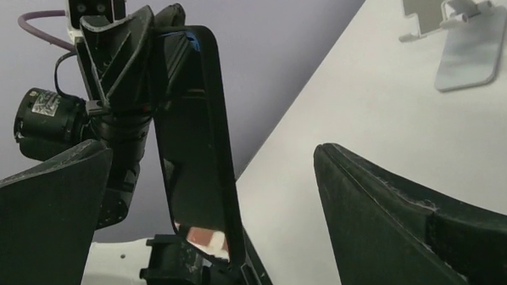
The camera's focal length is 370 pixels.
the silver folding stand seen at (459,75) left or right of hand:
right
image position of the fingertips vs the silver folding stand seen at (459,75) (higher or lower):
lower
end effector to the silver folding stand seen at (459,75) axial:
21.6 centimetres
